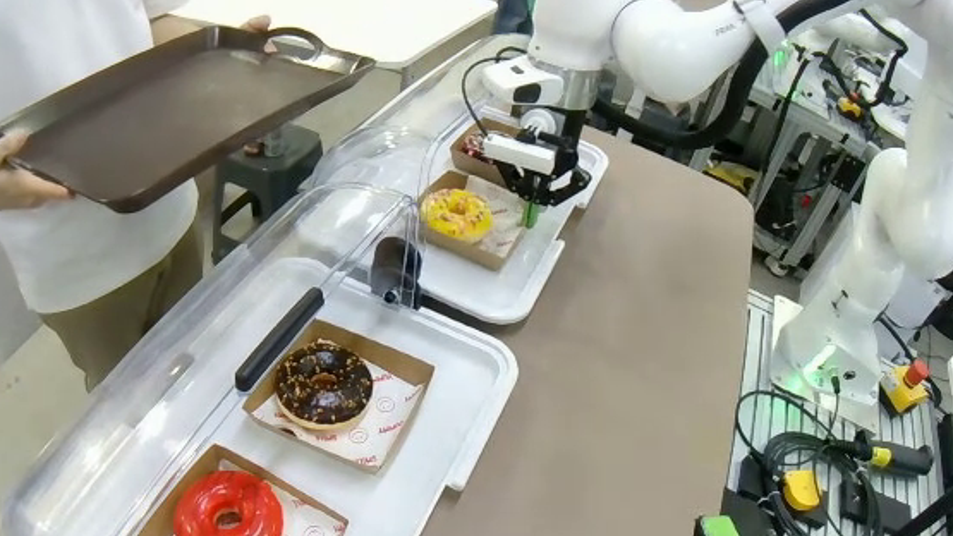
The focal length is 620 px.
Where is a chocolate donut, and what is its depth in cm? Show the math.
Location: (321, 383)
Endpoints: (275, 384), (371, 384)
Apparent size = 371 - 275 = 96 px
Physical size ≈ 9.1 cm
Depth = focal length * physical size / apparent size = 620 * 9.1 / 96 = 58.8 cm
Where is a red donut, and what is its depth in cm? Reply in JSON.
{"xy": [230, 521], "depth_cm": 48.5}
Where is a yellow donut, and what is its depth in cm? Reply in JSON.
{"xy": [459, 215], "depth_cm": 77.1}
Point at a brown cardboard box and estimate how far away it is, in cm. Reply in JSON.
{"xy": [418, 371], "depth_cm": 61.8}
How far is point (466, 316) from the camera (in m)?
0.705
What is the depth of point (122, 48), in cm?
60.6
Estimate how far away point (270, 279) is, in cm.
45.9
